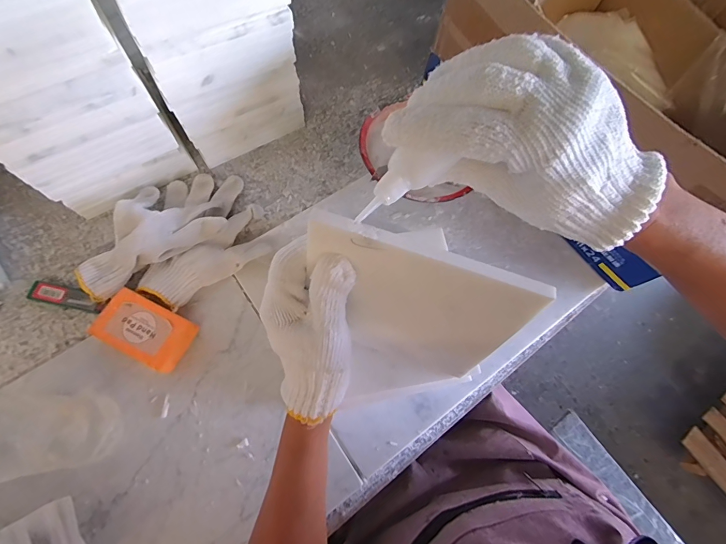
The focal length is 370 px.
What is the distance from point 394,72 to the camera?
603mm

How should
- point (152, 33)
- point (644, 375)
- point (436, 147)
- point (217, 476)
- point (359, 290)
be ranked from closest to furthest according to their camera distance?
point (436, 147), point (359, 290), point (152, 33), point (217, 476), point (644, 375)

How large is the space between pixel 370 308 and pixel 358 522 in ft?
1.047

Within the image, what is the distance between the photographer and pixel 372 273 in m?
0.249

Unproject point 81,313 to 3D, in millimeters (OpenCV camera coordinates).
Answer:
(-336, 49, 444)

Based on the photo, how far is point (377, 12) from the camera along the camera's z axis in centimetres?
65.2

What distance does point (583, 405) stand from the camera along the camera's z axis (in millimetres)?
1196

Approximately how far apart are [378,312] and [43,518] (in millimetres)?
346

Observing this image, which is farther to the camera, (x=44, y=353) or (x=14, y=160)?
(x=44, y=353)

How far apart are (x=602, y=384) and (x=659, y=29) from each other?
3.501ft

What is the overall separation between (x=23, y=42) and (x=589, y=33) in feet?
2.061

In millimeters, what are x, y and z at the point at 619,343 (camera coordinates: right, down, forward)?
(862, 241, 1248)

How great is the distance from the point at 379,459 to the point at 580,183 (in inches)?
13.20

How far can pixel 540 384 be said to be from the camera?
1217mm

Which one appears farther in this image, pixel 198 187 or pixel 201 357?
pixel 198 187

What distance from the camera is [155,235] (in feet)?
1.400

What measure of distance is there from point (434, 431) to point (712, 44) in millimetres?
585

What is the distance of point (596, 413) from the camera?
1.186m

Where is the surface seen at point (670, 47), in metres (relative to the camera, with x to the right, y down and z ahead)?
(0.410, -0.300, 0.495)

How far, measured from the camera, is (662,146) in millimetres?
330

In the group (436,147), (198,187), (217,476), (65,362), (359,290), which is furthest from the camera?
(198,187)

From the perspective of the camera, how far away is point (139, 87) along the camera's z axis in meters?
0.375

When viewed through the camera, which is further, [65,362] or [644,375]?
[644,375]
